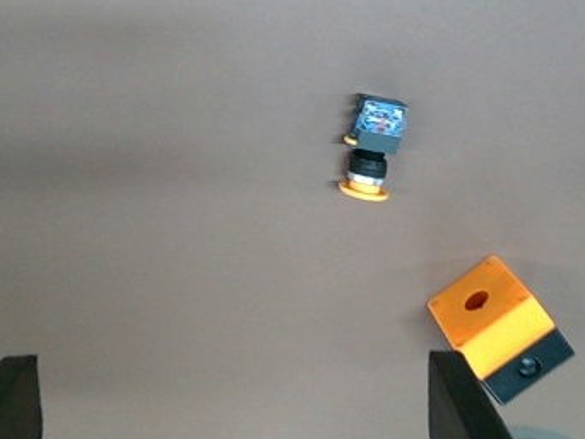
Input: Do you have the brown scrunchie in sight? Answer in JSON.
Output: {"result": false}
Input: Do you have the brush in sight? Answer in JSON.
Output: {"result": false}
